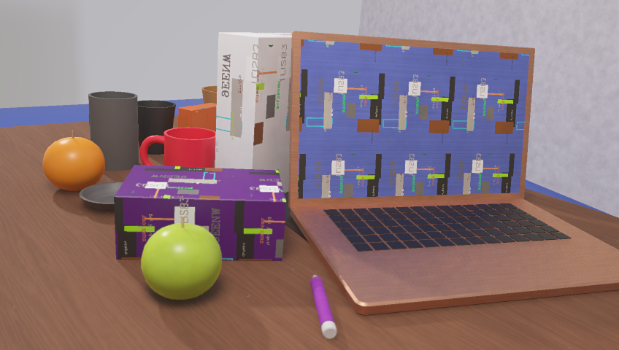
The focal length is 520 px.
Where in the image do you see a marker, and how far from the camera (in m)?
(323, 308), 0.419 m

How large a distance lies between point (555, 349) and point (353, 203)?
29.5cm

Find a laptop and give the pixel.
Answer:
[426, 176]

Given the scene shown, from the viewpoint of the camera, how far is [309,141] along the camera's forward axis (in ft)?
2.041

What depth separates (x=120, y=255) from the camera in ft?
1.607

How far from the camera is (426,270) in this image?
49.2cm

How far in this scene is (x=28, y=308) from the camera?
0.405 metres

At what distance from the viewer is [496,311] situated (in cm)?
45.6

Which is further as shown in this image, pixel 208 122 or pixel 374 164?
pixel 208 122

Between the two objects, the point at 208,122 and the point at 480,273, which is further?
the point at 208,122

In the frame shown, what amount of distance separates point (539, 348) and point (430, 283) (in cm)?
10.1

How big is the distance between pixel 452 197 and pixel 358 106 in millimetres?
181

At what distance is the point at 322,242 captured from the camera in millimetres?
534

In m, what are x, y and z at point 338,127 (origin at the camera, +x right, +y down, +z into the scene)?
(0.035, -0.057, 0.631)

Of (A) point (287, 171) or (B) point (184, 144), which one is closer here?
(B) point (184, 144)

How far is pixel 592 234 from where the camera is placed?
0.651 meters

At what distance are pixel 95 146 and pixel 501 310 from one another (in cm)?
49.8

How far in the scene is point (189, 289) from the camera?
412 millimetres

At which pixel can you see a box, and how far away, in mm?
[206,203], 485 mm

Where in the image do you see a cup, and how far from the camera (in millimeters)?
(155, 122), 809 millimeters

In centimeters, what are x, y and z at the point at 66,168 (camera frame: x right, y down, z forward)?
(-28.6, -0.7, 61.6)
